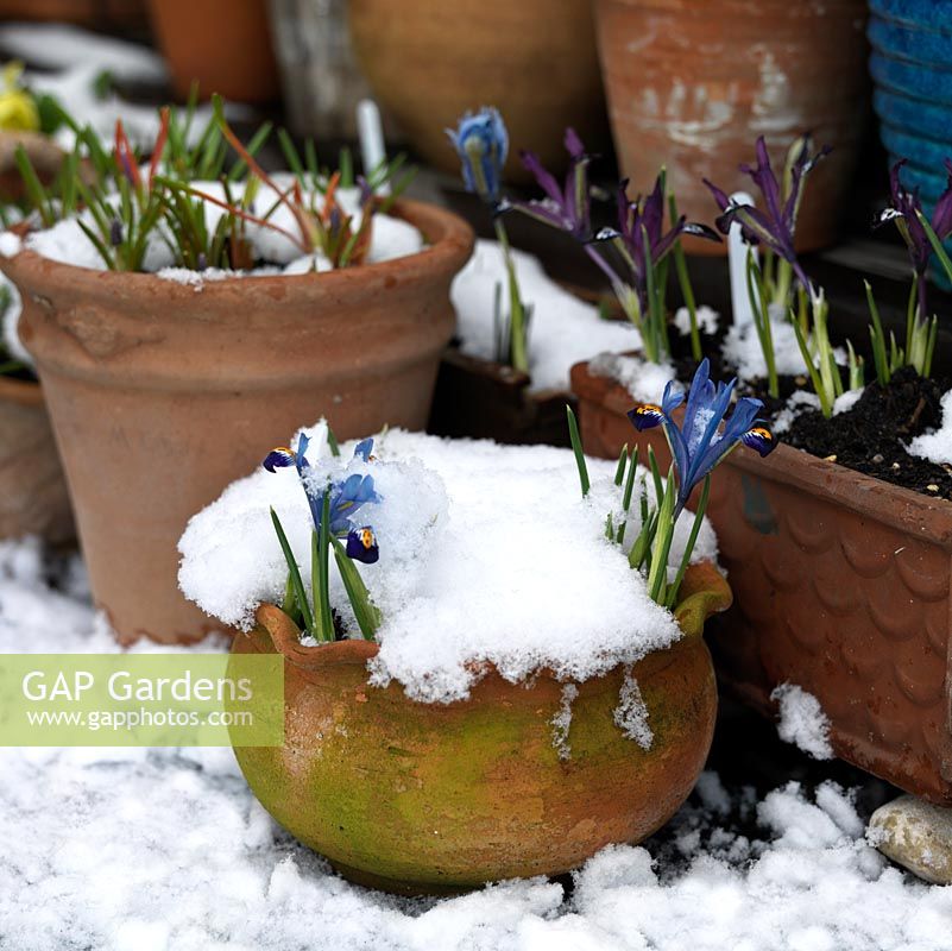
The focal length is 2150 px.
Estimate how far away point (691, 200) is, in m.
1.41
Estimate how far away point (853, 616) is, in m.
1.12
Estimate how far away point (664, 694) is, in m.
1.09
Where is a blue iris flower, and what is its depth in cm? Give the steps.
Pixel: (704, 428)
Edge pixels: (640, 430), (762, 408)
Size in pixels = √((762 - 640)² + (430 - 408)²) = 124 px
Physical size ≈ 6.0 cm
Distance from the camera = focal length × physical size / size in pixels = 2150 × 6.0 / 124 = 104.0 cm
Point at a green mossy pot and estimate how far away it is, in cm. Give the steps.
Pixel: (478, 760)
Edge pixels: (250, 785), (710, 738)
Size in pixels = √((710 - 250)² + (785 - 738)²) = 462 px
Physical size ≈ 23.0 cm
Distance from the camera = focal length × physical size / size in pixels = 2150 × 23.0 / 462 = 107.0 cm
